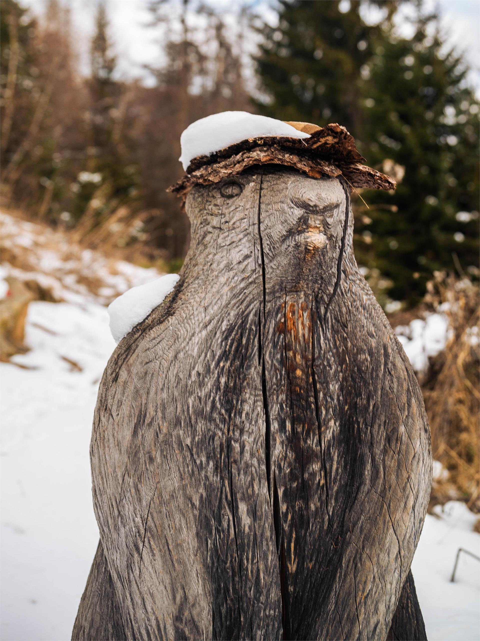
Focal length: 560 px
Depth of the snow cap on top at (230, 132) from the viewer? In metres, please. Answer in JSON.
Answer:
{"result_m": 0.706}
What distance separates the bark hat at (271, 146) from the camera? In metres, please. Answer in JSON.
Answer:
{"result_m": 0.688}
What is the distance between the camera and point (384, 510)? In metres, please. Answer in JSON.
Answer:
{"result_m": 0.680}
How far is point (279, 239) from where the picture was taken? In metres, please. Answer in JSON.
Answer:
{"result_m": 0.691}
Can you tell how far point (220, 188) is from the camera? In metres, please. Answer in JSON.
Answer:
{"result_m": 0.724}
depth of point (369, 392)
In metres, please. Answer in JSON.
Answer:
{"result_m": 0.696}
